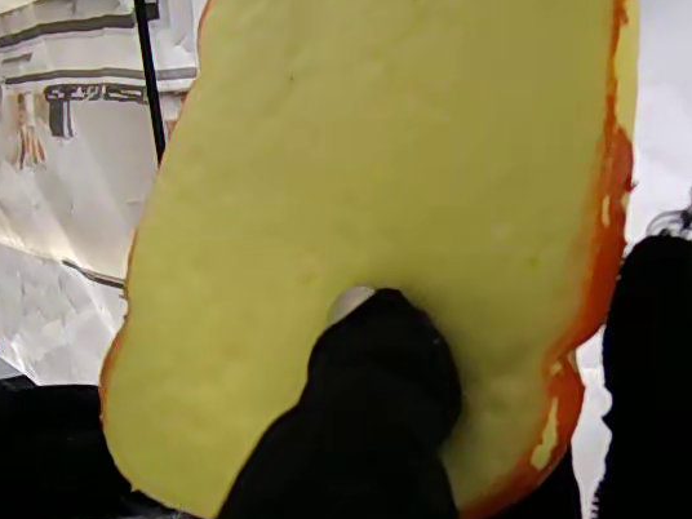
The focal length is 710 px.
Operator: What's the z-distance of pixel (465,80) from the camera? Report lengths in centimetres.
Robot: 11.8 centimetres.
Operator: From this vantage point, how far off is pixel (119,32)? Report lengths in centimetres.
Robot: 164.9 centimetres.
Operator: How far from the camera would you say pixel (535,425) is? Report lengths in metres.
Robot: 0.100 metres.
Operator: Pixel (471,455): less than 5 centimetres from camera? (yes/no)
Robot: No.
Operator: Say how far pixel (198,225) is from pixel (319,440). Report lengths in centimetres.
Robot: 7.9 centimetres.
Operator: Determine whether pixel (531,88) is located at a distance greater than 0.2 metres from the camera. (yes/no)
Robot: No.
